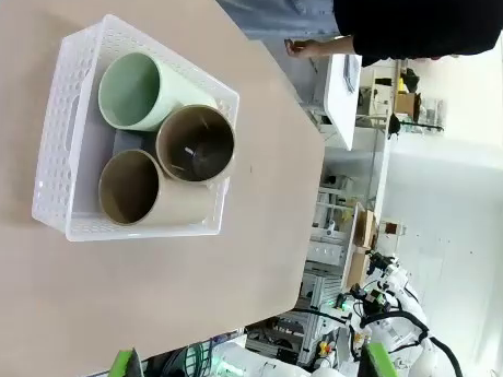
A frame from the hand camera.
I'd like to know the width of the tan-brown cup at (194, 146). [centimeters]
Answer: 8.6 cm.
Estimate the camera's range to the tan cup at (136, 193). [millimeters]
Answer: 460 mm.
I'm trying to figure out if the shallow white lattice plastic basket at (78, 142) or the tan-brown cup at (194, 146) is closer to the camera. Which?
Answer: The shallow white lattice plastic basket.
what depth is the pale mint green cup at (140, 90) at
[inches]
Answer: 16.7 in.
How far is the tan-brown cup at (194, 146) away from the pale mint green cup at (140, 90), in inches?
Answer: 3.7 in.
